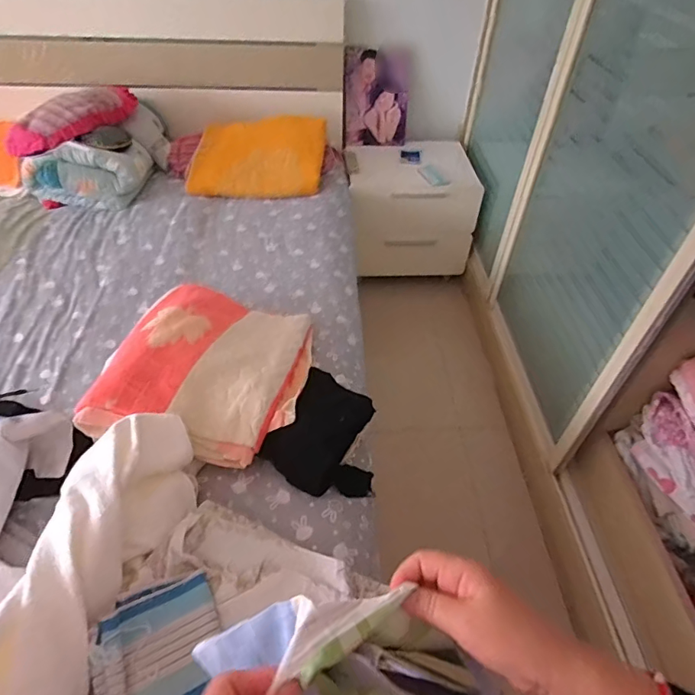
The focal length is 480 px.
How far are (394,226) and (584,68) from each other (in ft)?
3.029

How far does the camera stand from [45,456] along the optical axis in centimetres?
91.0

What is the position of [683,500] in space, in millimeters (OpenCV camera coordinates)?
(784, 357, 1120)

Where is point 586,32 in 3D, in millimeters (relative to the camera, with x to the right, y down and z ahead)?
(606, -801, 1221)

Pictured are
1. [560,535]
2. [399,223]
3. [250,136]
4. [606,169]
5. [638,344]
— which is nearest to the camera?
[638,344]

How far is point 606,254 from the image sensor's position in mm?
1147

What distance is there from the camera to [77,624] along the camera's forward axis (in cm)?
65.8

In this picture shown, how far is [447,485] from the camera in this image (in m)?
1.625

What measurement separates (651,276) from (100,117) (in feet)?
5.678

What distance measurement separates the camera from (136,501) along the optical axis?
30.74 inches

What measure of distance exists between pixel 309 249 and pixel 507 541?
3.663ft

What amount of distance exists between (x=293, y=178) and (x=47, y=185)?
82.1 cm

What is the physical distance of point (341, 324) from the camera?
1.335 metres

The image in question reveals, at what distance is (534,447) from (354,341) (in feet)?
2.328

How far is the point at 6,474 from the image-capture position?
0.834m

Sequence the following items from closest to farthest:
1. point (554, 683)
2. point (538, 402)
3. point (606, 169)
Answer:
point (554, 683) → point (606, 169) → point (538, 402)

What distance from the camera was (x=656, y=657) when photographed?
1072 millimetres

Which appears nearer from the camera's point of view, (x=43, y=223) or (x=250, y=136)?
(x=43, y=223)

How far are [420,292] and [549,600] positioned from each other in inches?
50.60

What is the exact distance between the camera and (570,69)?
1.312m

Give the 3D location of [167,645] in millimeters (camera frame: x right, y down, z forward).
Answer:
(-264, 438, 705)

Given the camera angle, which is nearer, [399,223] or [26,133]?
[26,133]
